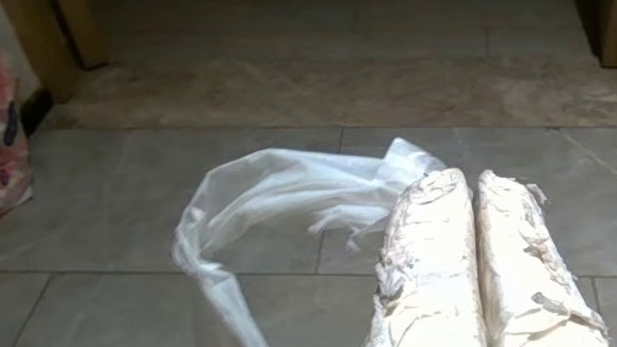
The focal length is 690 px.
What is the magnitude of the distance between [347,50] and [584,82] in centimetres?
50.3

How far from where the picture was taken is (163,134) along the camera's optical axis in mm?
1354

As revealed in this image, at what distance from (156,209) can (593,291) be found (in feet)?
2.33

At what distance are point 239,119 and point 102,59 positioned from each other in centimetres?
38.4

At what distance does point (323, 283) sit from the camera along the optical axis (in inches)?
39.82

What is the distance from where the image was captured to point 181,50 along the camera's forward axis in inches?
62.79

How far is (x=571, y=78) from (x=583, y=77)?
2.5 cm

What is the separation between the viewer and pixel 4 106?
1.23m

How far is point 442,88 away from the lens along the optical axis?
1366mm

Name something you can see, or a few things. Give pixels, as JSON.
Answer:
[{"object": "trash bag", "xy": [237, 317]}]

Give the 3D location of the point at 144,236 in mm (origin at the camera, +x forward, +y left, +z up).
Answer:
(1143, 258, -105)

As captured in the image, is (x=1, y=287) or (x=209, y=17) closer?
(x=1, y=287)

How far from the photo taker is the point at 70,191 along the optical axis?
4.134ft

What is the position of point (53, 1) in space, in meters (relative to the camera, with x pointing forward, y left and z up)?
(1.459, 0.487, 0.329)

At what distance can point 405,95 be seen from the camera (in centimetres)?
136.2

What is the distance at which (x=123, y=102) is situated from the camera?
1.46 metres

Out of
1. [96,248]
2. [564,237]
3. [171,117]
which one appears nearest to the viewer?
[564,237]

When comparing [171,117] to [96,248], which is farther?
[171,117]
